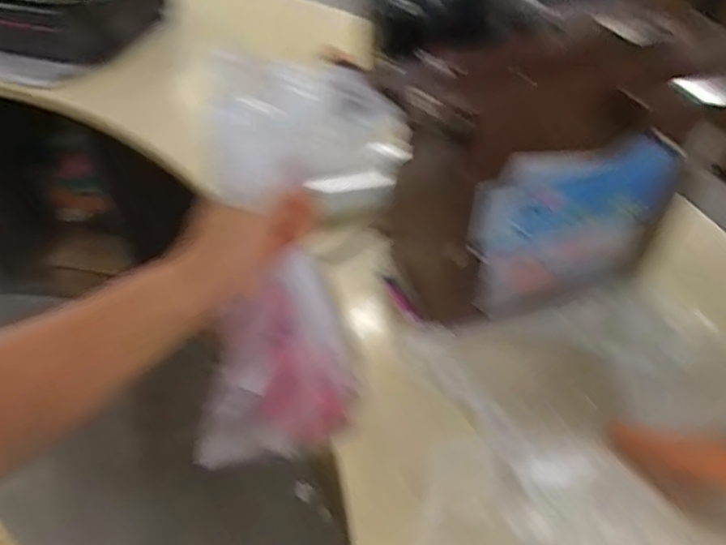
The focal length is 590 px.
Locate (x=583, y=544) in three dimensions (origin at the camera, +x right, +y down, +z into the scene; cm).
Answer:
(22.0, 27.0, 58.2)

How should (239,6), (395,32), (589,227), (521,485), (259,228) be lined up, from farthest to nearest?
(239,6), (589,227), (521,485), (395,32), (259,228)

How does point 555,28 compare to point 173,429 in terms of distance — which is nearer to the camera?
point 555,28

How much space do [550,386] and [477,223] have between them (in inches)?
8.57

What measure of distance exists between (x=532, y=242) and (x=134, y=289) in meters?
0.445

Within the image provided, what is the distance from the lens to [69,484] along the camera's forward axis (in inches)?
49.62

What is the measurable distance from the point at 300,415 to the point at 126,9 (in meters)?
1.142

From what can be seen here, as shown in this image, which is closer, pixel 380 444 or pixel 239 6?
pixel 380 444

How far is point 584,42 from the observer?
0.571 meters

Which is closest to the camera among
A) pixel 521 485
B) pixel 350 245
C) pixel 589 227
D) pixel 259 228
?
pixel 259 228

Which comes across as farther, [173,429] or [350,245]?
[173,429]

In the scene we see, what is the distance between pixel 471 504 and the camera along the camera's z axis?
0.608 m

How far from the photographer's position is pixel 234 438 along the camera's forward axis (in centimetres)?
39.3

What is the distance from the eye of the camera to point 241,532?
1.338 meters

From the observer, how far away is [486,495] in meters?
0.613

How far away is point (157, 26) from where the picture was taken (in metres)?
1.279

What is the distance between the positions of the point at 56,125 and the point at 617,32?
186.3 centimetres

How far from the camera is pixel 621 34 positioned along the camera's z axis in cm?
55.7

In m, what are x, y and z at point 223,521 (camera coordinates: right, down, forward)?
(-0.319, 0.568, 1.337)

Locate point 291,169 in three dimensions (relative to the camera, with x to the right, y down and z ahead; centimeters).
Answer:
(-4.6, -6.7, 37.8)

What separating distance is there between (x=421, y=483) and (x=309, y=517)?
83.2 cm

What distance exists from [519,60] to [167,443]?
1.121 meters

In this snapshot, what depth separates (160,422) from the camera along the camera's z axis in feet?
4.326
